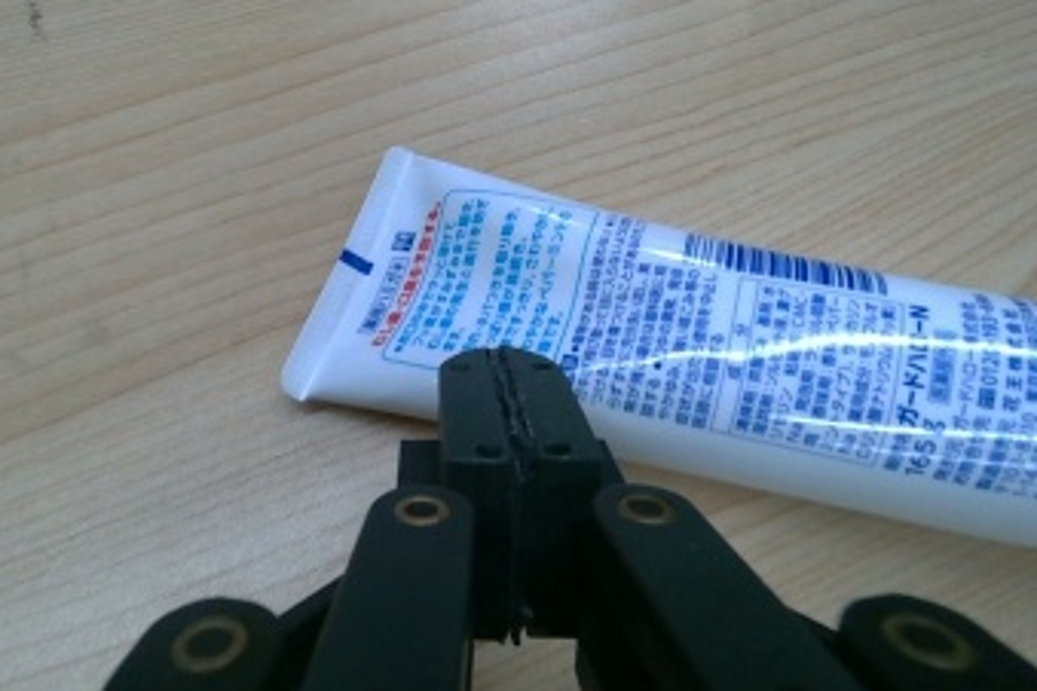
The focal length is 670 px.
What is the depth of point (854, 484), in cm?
11.4
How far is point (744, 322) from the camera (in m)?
0.12
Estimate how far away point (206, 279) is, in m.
0.14
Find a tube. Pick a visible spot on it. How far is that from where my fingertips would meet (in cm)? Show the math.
Where the fingertips would meet: pixel (482, 411), depth ≈ 11.4 cm
Tube: pixel (726, 353), depth ≈ 11.9 cm
Ahead = object depth - fingertip depth = 11.9 - 11.4 = 0.5 cm
Right of the fingertips ≈ 4.4 cm
Down from the fingertips ≈ -1.0 cm
Distance = √(ahead² + right² + down²) = √(0.5² + 4.4² + (-1.0)²) = 4.5 cm
